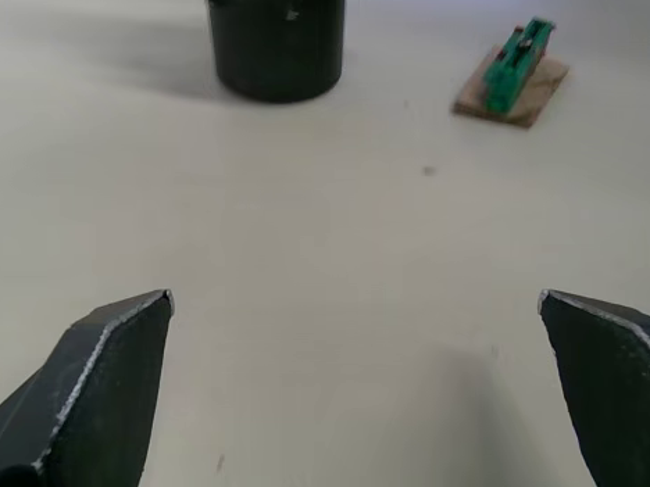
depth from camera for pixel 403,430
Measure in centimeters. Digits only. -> 11.1
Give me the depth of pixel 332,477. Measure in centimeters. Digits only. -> 10.4
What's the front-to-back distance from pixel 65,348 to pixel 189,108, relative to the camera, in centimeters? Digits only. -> 12.4
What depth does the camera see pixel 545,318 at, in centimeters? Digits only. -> 10.1
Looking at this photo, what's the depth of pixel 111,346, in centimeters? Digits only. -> 7.2
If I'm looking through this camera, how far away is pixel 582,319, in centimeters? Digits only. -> 8.9
